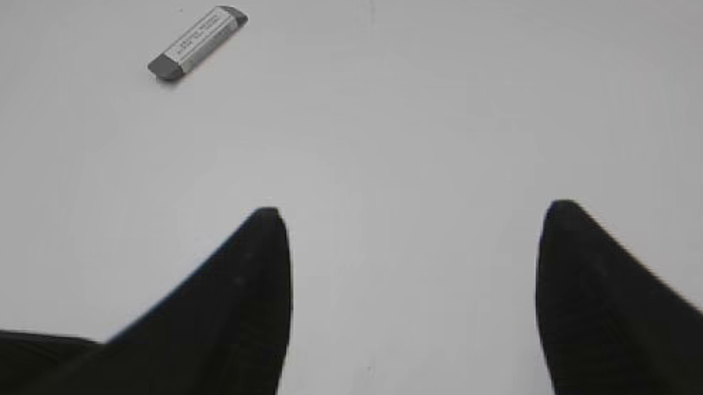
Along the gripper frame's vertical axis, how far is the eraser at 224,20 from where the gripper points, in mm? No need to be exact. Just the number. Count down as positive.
47

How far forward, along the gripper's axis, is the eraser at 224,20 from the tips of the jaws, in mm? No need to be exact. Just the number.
303

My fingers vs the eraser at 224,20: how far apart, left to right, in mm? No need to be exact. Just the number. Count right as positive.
-109

